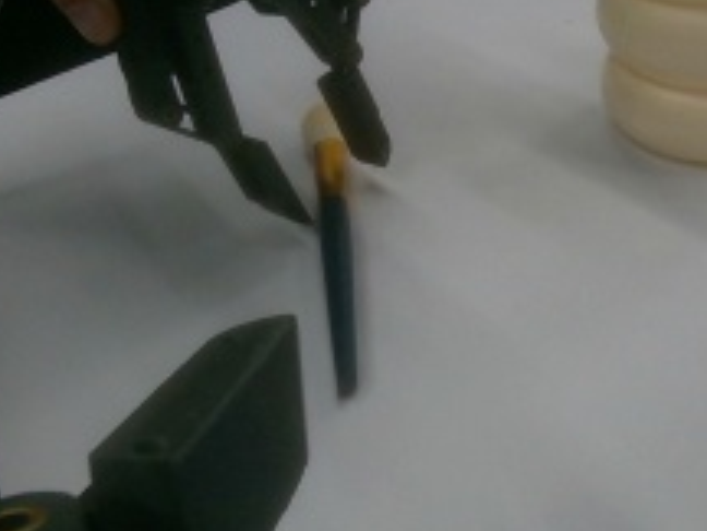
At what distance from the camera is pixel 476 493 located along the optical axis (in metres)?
0.19

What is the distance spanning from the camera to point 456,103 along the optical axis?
0.35m

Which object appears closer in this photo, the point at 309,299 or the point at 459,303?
the point at 459,303

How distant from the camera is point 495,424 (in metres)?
0.20

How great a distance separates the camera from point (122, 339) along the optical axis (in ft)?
0.94

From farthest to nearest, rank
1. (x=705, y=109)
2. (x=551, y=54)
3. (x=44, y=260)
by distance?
(x=551, y=54)
(x=44, y=260)
(x=705, y=109)

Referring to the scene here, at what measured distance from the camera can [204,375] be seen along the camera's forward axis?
0.282ft

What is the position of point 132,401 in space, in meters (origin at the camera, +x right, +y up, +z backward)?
(-0.074, -0.047, -0.259)

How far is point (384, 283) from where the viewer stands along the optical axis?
0.27 meters

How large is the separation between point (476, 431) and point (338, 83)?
0.15m

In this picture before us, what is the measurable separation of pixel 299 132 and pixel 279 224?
0.246ft

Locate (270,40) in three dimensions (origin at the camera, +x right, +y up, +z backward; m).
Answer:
(-0.048, 0.139, -0.467)

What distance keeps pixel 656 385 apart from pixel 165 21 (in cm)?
19.4

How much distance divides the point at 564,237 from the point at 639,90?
66 mm

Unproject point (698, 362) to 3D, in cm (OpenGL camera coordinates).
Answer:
(10.4, -2.9, -19.8)

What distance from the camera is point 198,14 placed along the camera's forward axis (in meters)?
0.25

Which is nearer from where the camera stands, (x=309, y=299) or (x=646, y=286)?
(x=646, y=286)

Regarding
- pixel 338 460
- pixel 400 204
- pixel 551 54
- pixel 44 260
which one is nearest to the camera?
pixel 338 460

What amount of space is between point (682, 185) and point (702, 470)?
0.13m

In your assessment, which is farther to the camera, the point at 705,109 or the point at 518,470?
the point at 705,109

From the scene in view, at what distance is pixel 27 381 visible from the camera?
283mm

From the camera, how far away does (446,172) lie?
0.31 meters

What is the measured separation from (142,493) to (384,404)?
15.9 cm
